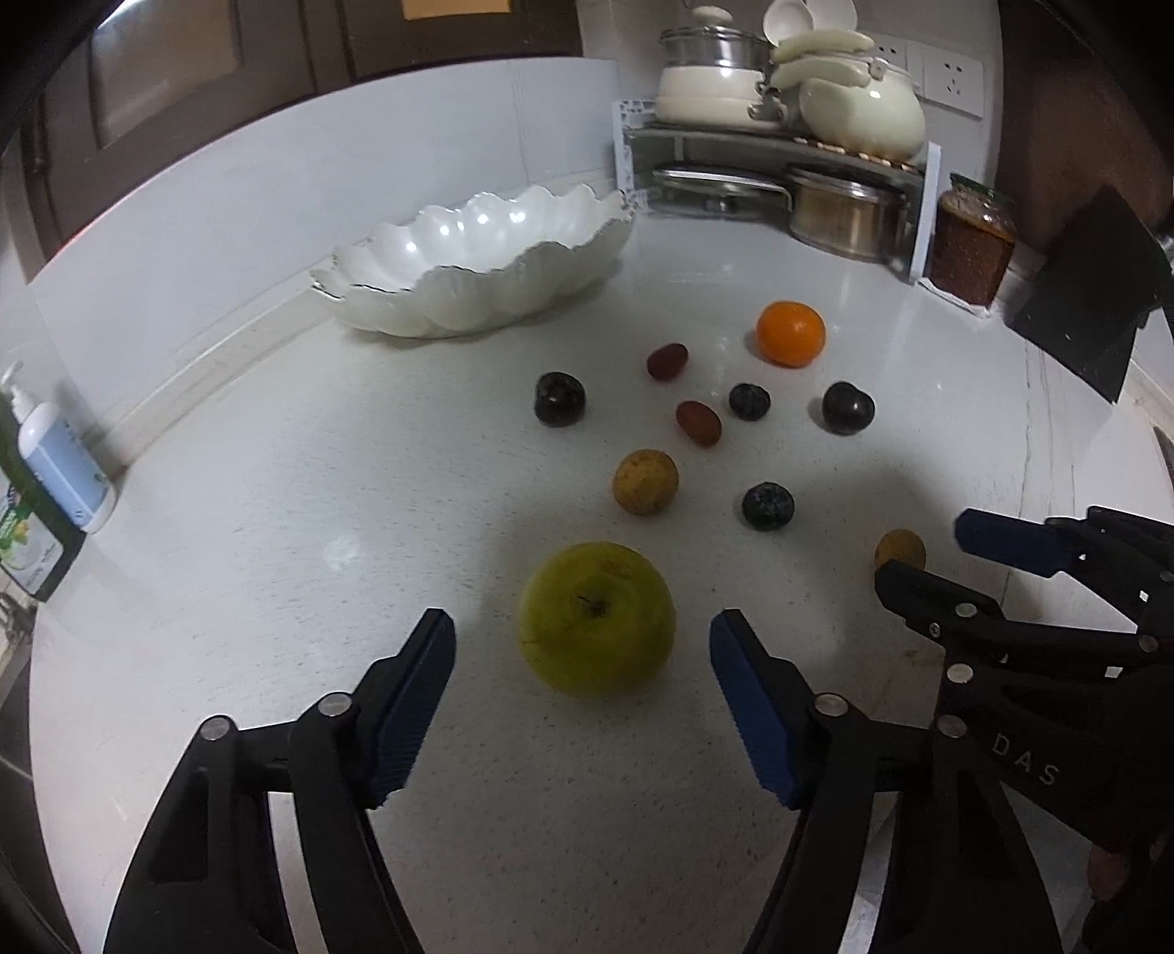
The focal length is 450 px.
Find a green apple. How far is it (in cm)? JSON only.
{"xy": [596, 618], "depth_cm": 11.9}
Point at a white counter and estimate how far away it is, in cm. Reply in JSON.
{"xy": [293, 514], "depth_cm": 21.4}
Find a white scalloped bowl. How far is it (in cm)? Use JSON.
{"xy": [477, 257], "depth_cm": 42.2}
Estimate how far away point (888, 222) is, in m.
0.355
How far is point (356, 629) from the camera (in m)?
0.166
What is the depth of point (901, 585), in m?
0.120
